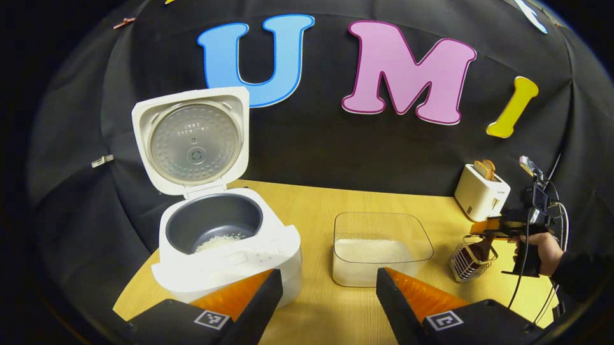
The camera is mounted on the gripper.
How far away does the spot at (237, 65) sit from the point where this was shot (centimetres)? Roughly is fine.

46 cm.

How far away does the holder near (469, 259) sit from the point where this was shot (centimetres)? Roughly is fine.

30 cm.

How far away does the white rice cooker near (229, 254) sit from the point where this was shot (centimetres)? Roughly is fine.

23 cm.

